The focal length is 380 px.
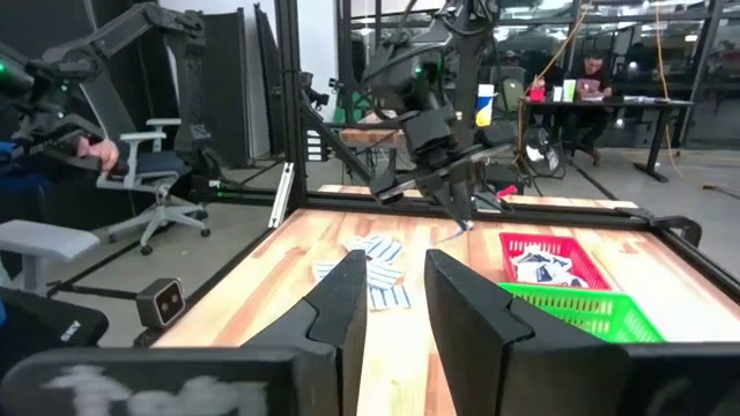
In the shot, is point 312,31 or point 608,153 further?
point 608,153

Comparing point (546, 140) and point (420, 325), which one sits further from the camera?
point (546, 140)

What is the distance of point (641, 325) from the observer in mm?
395

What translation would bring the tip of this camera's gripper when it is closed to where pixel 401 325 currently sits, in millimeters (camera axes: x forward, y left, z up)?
(361, -32, -130)

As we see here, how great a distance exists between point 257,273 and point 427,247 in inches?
11.51

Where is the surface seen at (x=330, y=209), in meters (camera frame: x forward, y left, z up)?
(0.849, 0.084, -0.008)

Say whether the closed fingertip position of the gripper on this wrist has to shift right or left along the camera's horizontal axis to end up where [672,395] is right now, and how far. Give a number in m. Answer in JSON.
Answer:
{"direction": "right", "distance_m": 0.020}

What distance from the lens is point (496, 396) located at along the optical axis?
64mm

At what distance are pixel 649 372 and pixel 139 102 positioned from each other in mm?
3315

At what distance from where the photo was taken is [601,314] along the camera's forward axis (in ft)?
1.434

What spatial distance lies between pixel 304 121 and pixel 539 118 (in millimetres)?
3862

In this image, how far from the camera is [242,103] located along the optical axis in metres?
3.562

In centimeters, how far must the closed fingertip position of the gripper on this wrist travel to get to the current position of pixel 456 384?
3.5

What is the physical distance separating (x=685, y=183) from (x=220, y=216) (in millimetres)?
4396

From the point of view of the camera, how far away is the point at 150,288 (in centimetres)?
45.4

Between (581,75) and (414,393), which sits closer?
(414,393)

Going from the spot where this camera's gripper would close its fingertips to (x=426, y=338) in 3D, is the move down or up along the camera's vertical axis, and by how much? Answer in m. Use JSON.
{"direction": "down", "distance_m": 0.138}

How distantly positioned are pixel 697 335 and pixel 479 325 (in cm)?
54.8

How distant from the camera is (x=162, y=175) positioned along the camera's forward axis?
8.115ft

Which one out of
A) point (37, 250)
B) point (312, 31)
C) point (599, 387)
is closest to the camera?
point (599, 387)

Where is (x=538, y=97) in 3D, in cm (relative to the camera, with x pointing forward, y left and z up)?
(386.1, -175.2, 111.7)

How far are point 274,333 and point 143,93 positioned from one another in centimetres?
334.8

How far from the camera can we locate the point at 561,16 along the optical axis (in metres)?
3.867

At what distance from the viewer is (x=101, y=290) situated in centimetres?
204.7

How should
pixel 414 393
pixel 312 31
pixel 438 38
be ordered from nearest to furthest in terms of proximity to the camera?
1. pixel 414 393
2. pixel 438 38
3. pixel 312 31

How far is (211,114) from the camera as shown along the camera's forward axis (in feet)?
11.895

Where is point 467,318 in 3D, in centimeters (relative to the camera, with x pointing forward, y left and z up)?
(7.5, -2.0, -2.2)
